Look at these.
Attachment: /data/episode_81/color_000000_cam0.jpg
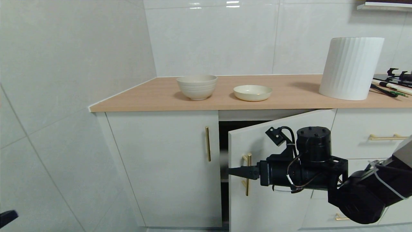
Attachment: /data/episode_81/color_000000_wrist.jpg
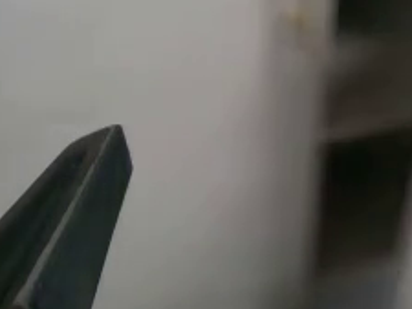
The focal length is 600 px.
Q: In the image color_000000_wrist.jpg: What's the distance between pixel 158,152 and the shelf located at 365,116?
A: 249 millimetres
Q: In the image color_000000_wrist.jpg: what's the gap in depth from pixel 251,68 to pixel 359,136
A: 122 millimetres
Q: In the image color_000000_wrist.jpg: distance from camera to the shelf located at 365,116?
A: 688 millimetres
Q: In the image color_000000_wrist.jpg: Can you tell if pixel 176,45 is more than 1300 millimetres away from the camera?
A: No
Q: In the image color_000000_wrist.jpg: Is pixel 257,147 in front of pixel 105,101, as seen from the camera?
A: No
